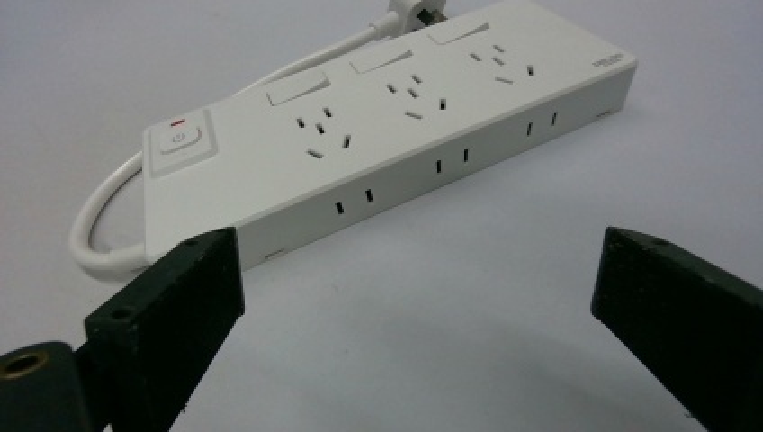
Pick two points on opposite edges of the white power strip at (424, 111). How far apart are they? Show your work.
Actual size: about 20.6 cm
Endpoints: (147, 217), (604, 43)
Apparent size = sqrt((604 - 147)^2 + (217 - 43)^2) = 489 px
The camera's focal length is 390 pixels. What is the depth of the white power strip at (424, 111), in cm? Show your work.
Depth = focal length * actual size / apparent size = 390 * 20.6 / 489 = 16.4 cm
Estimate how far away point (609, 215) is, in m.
0.146
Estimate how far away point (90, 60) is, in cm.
30.1
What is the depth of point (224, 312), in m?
0.084
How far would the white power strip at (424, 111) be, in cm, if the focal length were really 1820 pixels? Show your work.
Depth = focal length * actual size / apparent size = 1820 * 20.6 / 489 = 76.7 cm
